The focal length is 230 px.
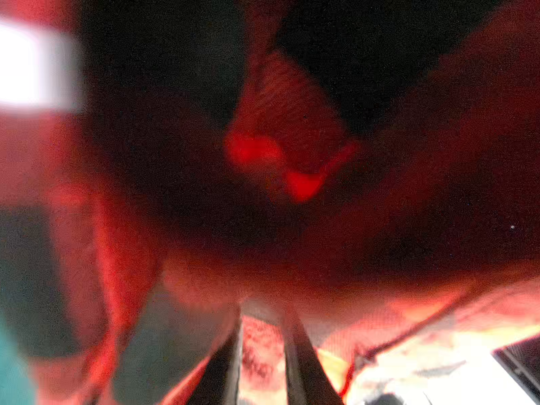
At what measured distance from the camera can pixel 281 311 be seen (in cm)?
10.5

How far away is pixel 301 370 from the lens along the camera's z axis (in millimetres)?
66

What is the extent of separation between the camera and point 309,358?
7.1cm

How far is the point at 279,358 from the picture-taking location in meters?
0.118

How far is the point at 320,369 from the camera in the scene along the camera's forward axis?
2.65 inches

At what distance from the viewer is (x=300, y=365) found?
68 millimetres
